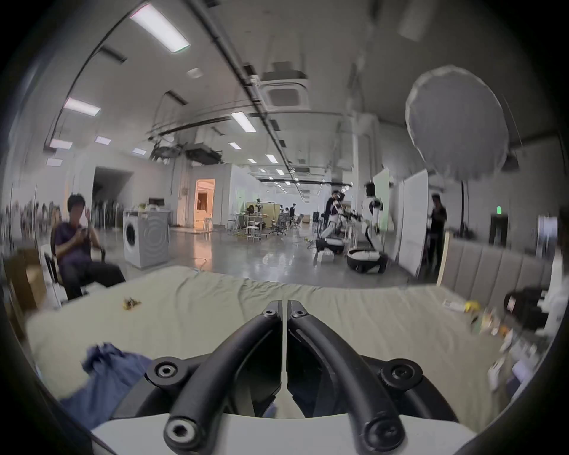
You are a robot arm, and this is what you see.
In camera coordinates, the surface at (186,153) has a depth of 5.74 m.
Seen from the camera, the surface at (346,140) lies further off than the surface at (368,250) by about 3.24 m.
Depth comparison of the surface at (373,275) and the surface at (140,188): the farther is the surface at (140,188).
